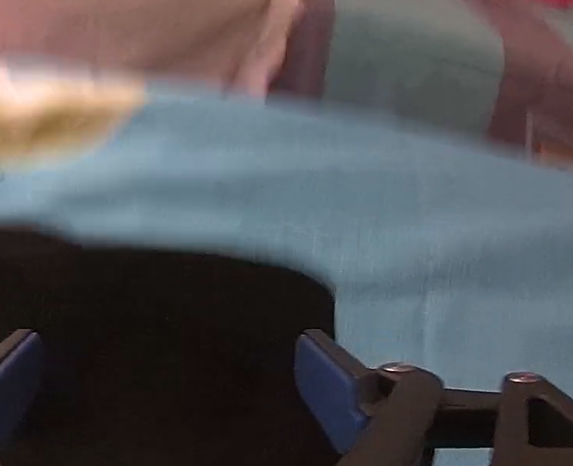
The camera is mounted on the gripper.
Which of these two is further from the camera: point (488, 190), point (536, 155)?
point (536, 155)

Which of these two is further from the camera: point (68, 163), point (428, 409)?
point (68, 163)

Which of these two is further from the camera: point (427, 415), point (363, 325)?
point (363, 325)

